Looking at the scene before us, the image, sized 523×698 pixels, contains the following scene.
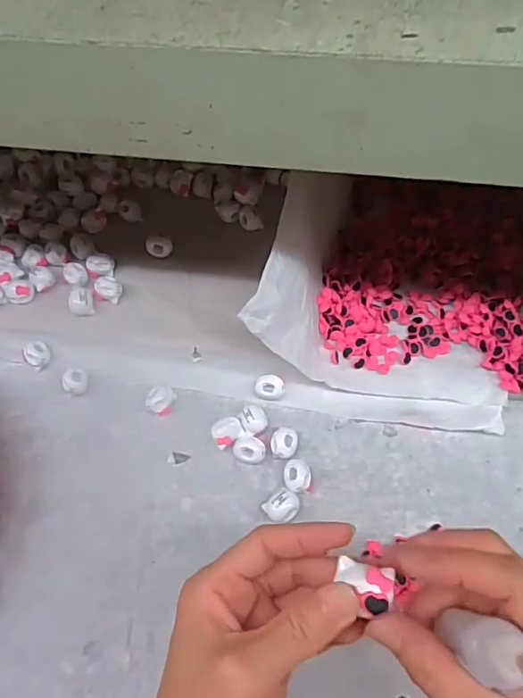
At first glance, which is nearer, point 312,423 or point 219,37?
point 219,37

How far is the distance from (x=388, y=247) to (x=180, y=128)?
28.8 centimetres

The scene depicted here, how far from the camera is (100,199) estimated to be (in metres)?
0.537

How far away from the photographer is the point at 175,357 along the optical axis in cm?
46.0

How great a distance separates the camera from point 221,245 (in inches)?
20.35

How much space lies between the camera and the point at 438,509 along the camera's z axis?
0.396m

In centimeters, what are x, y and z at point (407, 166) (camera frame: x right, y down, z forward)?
(7.3, -9.1, 25.6)

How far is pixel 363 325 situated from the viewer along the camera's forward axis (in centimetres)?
45.1

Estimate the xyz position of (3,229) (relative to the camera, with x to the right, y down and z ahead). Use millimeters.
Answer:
(-256, -118, 510)

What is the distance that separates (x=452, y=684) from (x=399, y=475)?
0.221m

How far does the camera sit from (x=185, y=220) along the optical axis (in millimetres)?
537

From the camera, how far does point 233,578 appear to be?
0.778 feet

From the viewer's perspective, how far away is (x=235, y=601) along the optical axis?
0.770 feet

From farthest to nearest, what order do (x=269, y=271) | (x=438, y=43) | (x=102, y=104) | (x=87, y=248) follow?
(x=87, y=248)
(x=269, y=271)
(x=102, y=104)
(x=438, y=43)

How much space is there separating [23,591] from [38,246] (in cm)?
30.9

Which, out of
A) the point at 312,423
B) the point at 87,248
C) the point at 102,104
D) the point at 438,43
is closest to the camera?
the point at 438,43

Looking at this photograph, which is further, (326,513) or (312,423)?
(312,423)

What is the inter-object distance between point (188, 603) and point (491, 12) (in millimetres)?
289

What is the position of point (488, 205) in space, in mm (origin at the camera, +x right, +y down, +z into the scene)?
(218, -138, 493)

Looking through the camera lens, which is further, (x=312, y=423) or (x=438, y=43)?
(x=312, y=423)

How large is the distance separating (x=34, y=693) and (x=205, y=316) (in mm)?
309

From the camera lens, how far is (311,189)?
1.457 feet

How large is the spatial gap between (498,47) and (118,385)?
36.5 cm
